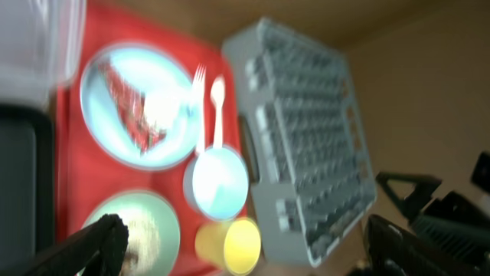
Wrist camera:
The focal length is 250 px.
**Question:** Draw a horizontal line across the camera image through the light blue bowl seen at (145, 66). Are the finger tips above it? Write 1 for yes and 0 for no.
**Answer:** 0

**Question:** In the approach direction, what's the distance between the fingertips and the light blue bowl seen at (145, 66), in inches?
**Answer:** 12.8

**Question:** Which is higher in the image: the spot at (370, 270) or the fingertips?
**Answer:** the fingertips

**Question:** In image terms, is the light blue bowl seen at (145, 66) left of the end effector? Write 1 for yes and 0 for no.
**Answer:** 1

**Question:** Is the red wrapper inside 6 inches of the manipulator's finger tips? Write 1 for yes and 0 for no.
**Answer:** 0

